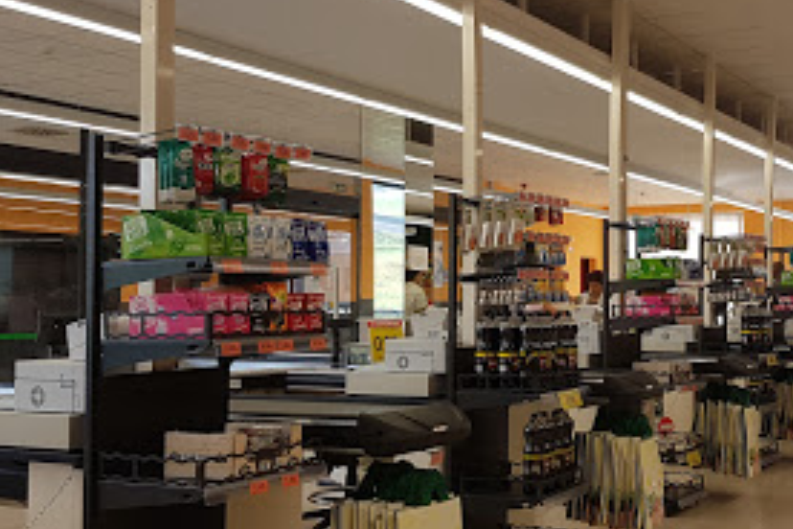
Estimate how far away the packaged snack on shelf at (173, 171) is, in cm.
343.2
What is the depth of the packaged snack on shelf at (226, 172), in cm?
350.9
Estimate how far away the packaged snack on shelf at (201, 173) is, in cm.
345.7
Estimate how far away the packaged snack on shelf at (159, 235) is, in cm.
335.2
